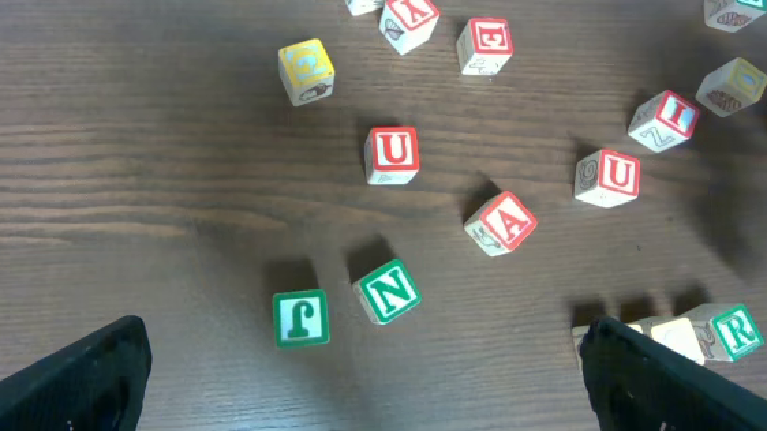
(1) What's the move from fingertips to the yellow-faced cube at (302, 57), per gripper axis? Round it.
Solution: 4 centimetres left, 2 centimetres up, 23 centimetres forward
(2) If the hand keeps moving straight where it points, how far until the fingertips are level with the green block at (299, 306)? Round it.
Solution: 13 centimetres
(3) Tell me if the green block at (299, 306) is further right than the fingers. Write 1 for yes and 0 for no.
Solution: 0
